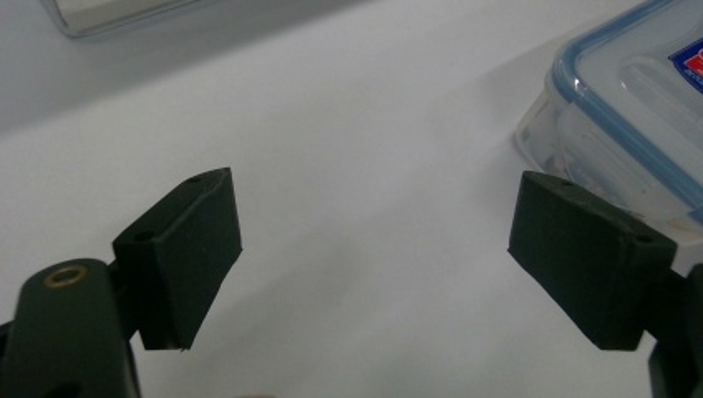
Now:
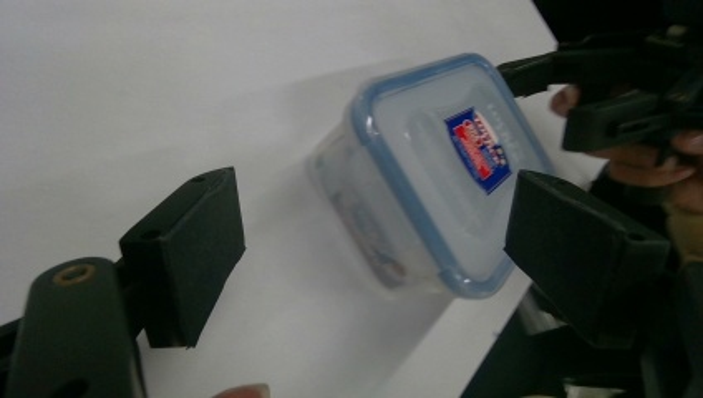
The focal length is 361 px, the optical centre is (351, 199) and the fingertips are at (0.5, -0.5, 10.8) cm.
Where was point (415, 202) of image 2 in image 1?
[644, 144]
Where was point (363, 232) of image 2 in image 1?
[585, 190]
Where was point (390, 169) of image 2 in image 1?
[607, 118]
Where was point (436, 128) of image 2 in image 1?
[660, 68]
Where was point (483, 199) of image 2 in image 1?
out of view
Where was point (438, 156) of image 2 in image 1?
[668, 95]
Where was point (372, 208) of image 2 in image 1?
[591, 161]
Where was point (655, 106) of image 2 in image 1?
out of view
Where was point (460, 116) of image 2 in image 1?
[690, 49]
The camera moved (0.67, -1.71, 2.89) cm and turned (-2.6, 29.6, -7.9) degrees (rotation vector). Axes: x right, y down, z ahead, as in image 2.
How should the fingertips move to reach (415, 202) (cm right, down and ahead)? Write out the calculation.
Match in image 1: (644, 144)
Lens distortion: small
Corrected for the turn = (644, 144) rotated by (2.6, -29.6, 7.9) degrees = (417, 162)
Disparity in y = 162 - 202 = -40 px
Pixels from centre = 162 - 199 = -37 px
Depth = (focal length * move down - pixels from centre * move ahead) / disparity = (361 * (-1.71) - (-37) * 2.89) / (-40) = (-617.31 - (-106.93)) / (-40) = -510.38 / (-40) = 12.8 cm
Right of the camera = (x - centre x) * depth / focal length = (415 - 351) * 12.8 / 361 = 2.3 cm
Down from the camera = (y - centre y) * depth / focal length = (202 - 199) * 12.8 / 361 = 0.1 cm
From the fingertips = (right, down, depth) - fingertips = (2.3, 0.1, 12.8) - (0.5, -0.5, 10.8) = (1.8, 0.6, 2.0) cm
Between the fingers? no
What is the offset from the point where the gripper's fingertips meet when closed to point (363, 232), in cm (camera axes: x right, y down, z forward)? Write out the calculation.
Match in image 1: (585, 190)
Lens distortion: small
Corrected for the turn = (585, 190) rotated by (2.6, -29.6, 7.9) degrees = (373, 191)
Disparity in y = 191 - 232 = -41 px
Pixels from centre = 191 - 199 = -8 px
Depth = (focal length * move down - pixels from centre * move ahead) / disparity = (361 * (-1.71) - (-8) * 2.89) / (-41) = (-617.31 - (-23.12)) / (-41) = -594.19 / (-41) = 14.5 cm
Right of the camera = (x - centre x) * depth / focal length = (363 - 351) * 14.5 / 361 = 0.5 cm
Down from the camera = (y - centre y) * depth / focal length = (232 - 199) * 14.5 / 361 = 1.3 cm
From the fingertips = (right, down, depth) - fingertips = (0.5, 1.3, 14.5) - (0.5, -0.5, 10.8) = (0.0, 1.8, 3.7) cm
Between the fingers? no
